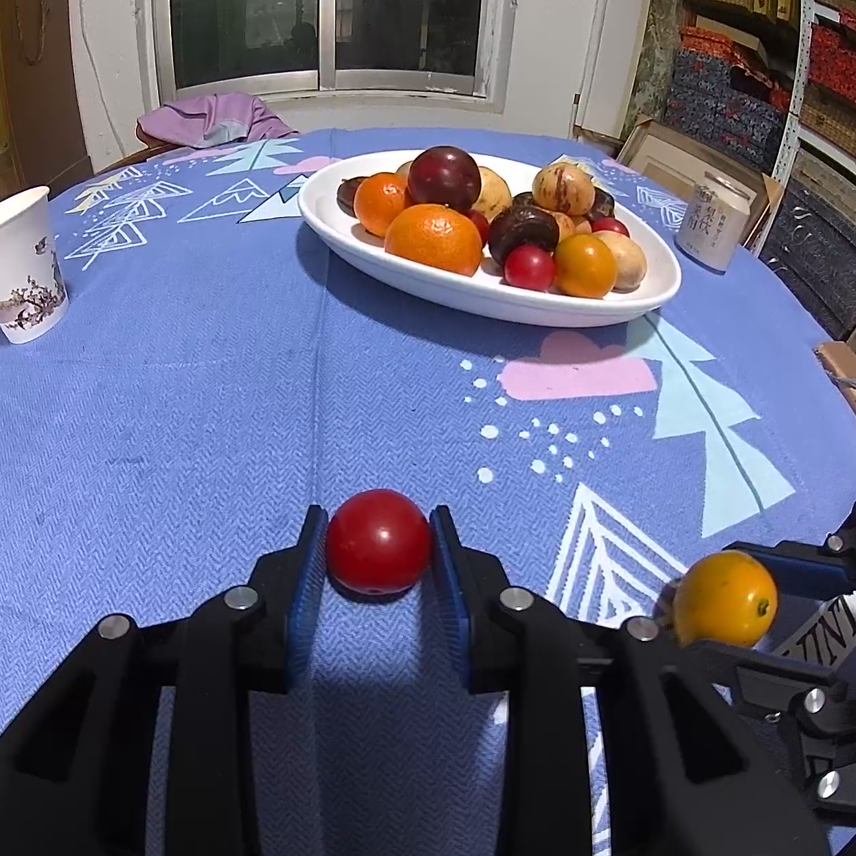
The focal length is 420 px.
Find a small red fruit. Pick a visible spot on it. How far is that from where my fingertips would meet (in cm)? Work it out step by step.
Where the fingertips would meet: pixel (375, 525), depth ≈ 13.1 cm
Small red fruit: pixel (378, 542), depth ≈ 10.7 cm
Forward = object depth - fingertip depth = 10.7 - 13.1 = -2.4 cm
Right of the fingertips ≈ 0.1 cm
Down from the fingertips ≈ -0.2 cm
Total distance = √(forward² + right² + down²) = √((-2.4)² + 0.1² + (-0.2)²) = 2.4 cm
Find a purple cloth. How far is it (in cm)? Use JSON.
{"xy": [212, 117], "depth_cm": 79.6}
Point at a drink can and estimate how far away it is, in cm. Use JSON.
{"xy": [712, 220], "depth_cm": 26.9}
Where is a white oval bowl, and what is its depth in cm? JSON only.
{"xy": [521, 293], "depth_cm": 16.1}
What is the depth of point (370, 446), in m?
0.156
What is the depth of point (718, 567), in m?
0.094
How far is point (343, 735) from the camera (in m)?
0.091
